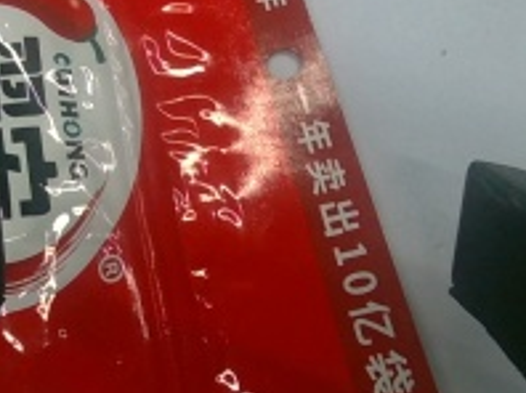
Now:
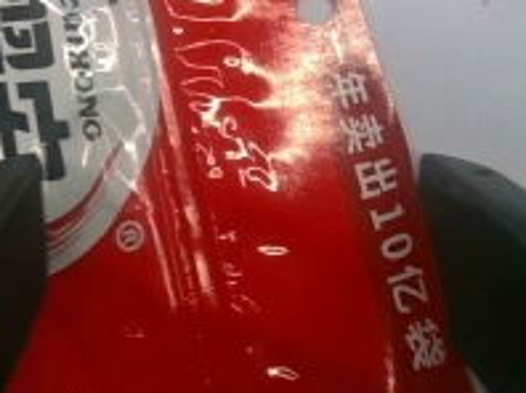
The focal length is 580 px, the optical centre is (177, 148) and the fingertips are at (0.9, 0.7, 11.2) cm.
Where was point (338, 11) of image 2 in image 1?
[305, 67]
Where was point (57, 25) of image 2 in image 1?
[50, 79]
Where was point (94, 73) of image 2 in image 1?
[82, 121]
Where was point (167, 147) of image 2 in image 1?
[147, 189]
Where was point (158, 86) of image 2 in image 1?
[140, 136]
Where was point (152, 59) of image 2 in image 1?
[135, 112]
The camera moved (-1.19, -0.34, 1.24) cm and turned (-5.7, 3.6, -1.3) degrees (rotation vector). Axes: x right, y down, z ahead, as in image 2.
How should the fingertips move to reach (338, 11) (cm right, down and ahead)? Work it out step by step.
In image 1: (305, 67)
Lens distortion: small
Corrected for the turn = (305, 67) rotated by (5.7, -3.6, 1.3) degrees = (272, 11)
Shift in x = 272 - 338 = -66 px
Pixels from centre = 272 - 177 = 95 px
Depth = (focal length · move right - pixels from centre · move ahead) / shift = (580 · (-1.19) - 95 · 1.24) / (-66) = (-690.2 - 117.8) / (-66) = -808 / (-66) = 12.2 cm
Right of the camera = (x - centre x) · depth / focal length = (338 - 177) · 12.2 / 580 = 3.4 cm
Down from the camera = (y - centre y) · depth / focal length = (11 - 148) · 12.2 / 580 = -2.9 cm
Offset = (right, down, depth) - fingertips = (3.4, -2.9, 12.2) - (0.9, 0.7, 11.2) = (2.5, -3.6, 1.0) cm
If I closed now, would that point be between the fingertips? no
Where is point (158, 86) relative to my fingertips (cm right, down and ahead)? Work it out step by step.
In image 1: (140, 136)
Lens distortion: small
Corrected for the turn = (140, 136) rotated by (5.7, -3.6, 1.3) degrees = (104, 76)
Shift in x = 104 - 158 = -54 px
Pixels from centre = 104 - 177 = -73 px
Depth = (focal length · move right - pixels from centre · move ahead) / shift = (580 · (-1.19) - (-73) · 1.24) / (-54) = (-690.2 - (-90.52)) / (-54) = -599.68 / (-54) = 11.1 cm
Right of the camera = (x - centre x) · depth / focal length = (158 - 177) · 11.1 / 580 = -0.4 cm
Down from the camera = (y - centre y) · depth / focal length = (86 - 148) · 11.1 / 580 = -1.2 cm
Offset = (right, down, depth) - fingertips = (-0.4, -1.2, 11.1) - (0.9, 0.7, 11.2) = (-1.3, -1.9, -0.1) cm
If I closed now, would that point be between the fingertips? maybe
